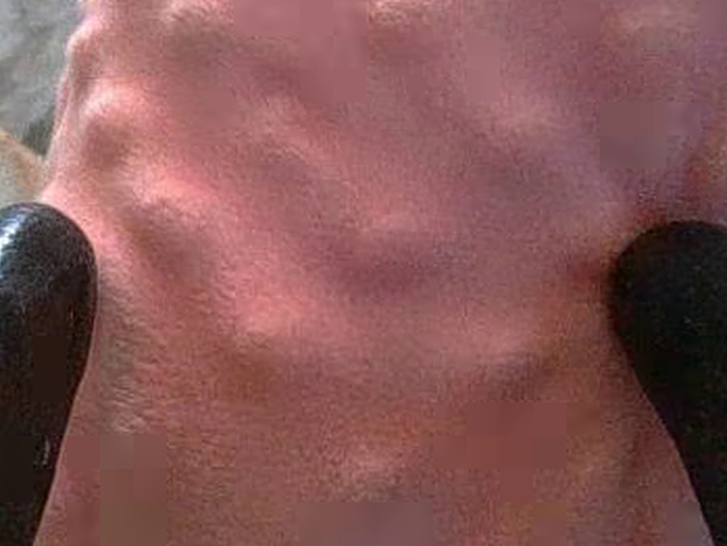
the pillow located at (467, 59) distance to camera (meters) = 0.09
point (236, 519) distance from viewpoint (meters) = 0.10
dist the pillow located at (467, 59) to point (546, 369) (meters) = 0.04
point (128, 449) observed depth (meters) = 0.10
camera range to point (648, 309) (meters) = 0.09
